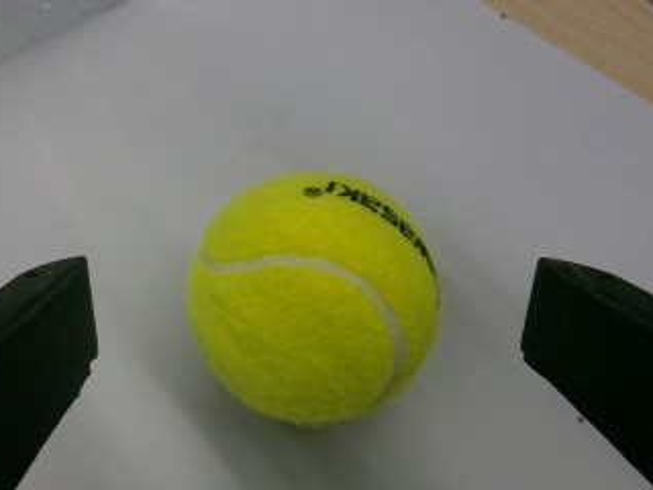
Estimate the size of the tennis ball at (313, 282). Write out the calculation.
Actual size ≈ 5.8 cm
Edge pixels: (313, 172), (313, 423)
Size in the image = 423 − 172 = 251 px
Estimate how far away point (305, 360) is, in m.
0.091
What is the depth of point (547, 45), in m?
0.205
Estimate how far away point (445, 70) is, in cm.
19.8
